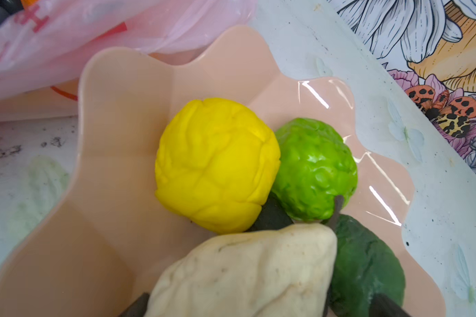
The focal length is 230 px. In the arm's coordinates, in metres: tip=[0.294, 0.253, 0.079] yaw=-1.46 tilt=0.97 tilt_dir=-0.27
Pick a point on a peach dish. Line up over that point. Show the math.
Peach dish: at (117, 101)
Spot straight below the gripper: (207, 299)
Offset right in the image ≈ -0.068 m
Offset up in the image ≈ 0.086 m
Image right, in the arm's axes = (cos(yaw), sin(yaw)) = (cos(-1.46), sin(-1.46)) = (0.111, -0.994)
Image up, in the arm's axes = (-sin(yaw), cos(yaw)) = (0.994, 0.111)
Move = offset right × image right + offset up × image up = -0.068 × (0.111, -0.994) + 0.086 × (0.994, 0.111) = (0.078, 0.077) m
New position = tip + move = (0.294, 0.253) + (0.078, 0.077) = (0.372, 0.330) m
Length of the move = √(0.078² + 0.077²) = 0.110 m
Already lined up (within 0.02 m)? 0.110 ≥ 0.02, so no
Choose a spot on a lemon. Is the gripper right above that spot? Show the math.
Lemon: at (216, 166)
Spot straight below the gripper: (207, 299)
Offset right in the image ≈ -0.022 m (as if seen from straight overhead; perspective puts the point's pixel right of the landing spot)
Offset up in the image ≈ 0.056 m
Image right, in the arm's axes = (cos(yaw), sin(yaw)) = (cos(-1.46), sin(-1.46)) = (0.111, -0.994)
Image up, in the arm's axes = (-sin(yaw), cos(yaw)) = (0.994, 0.111)
Move = offset right × image right + offset up × image up = -0.022 × (0.111, -0.994) + 0.056 × (0.994, 0.111) = (0.053, 0.028) m
New position = tip + move = (0.294, 0.253) + (0.053, 0.028) = (0.347, 0.281) m
Length of the move = √(0.053² + 0.028²) = 0.060 m
Lined up (within 0.02 m)? 0.060 ≥ 0.02, so no
